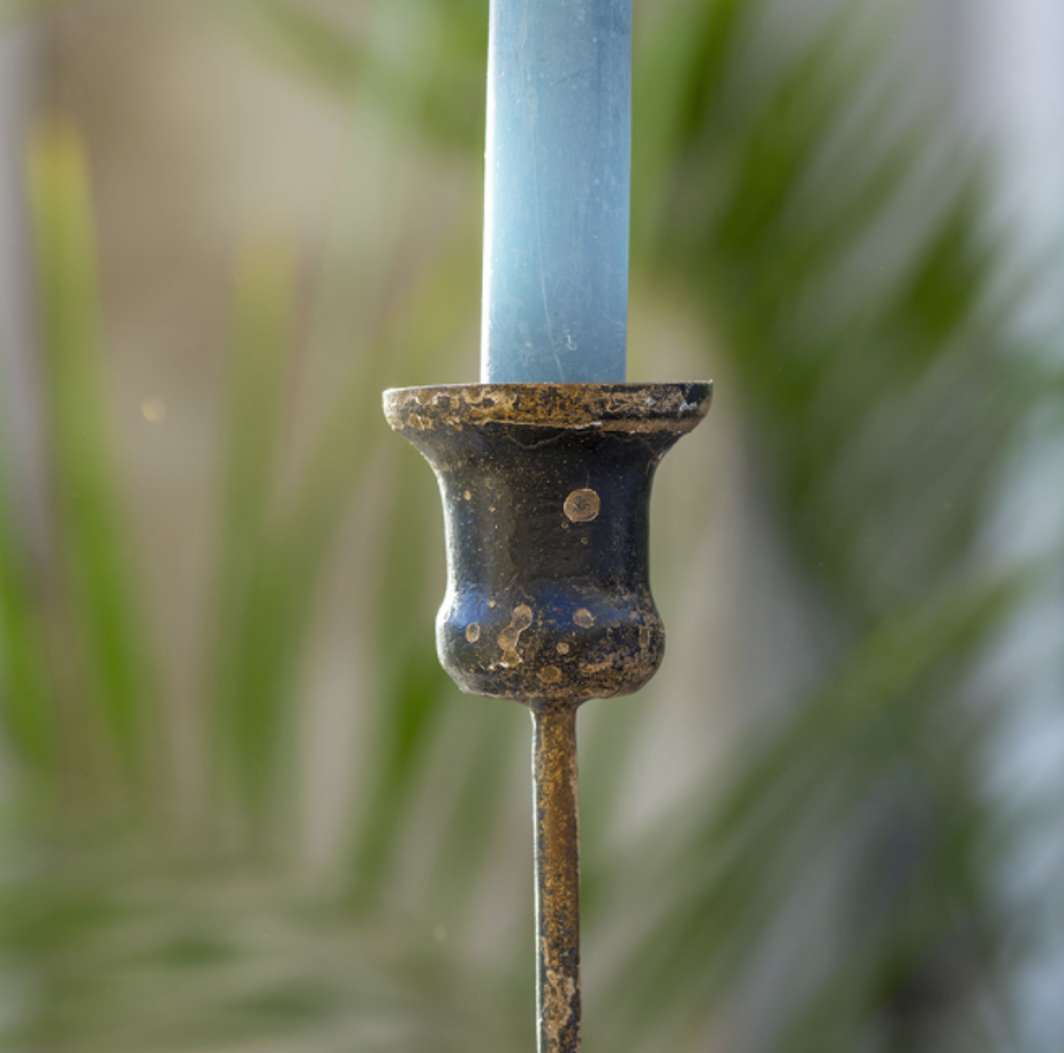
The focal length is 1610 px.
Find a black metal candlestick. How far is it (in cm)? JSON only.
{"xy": [549, 588], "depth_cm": 25.5}
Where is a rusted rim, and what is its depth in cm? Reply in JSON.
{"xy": [549, 405], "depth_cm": 24.2}
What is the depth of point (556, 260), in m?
0.255
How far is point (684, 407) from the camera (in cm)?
25.0
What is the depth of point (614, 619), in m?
0.254
